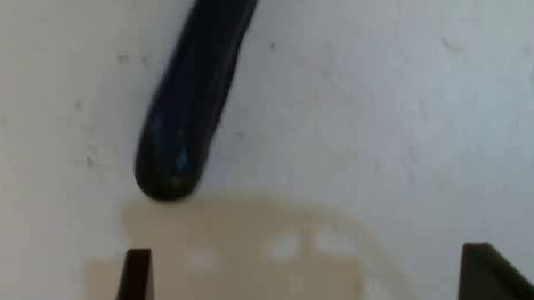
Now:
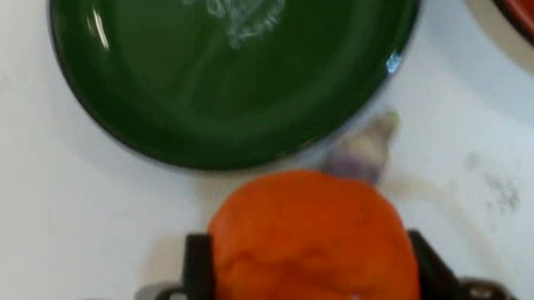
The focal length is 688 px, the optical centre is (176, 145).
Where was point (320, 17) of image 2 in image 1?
out of view
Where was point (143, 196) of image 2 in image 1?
out of view
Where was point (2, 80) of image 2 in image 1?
out of view
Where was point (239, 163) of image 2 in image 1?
out of view
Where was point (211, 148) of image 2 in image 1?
out of view
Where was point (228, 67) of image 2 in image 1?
out of view
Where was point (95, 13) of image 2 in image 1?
out of view
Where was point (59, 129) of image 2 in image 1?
out of view
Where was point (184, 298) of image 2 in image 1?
on the gripper
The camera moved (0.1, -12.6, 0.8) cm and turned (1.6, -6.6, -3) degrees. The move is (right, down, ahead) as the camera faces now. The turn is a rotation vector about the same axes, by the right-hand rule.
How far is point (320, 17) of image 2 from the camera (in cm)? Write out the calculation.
In image 1: out of view, so can't triangulate
Estimated depth ~ 41.2 cm
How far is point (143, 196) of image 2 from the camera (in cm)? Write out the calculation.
In image 1: out of view, so can't triangulate
Estimated depth ~ 44.9 cm
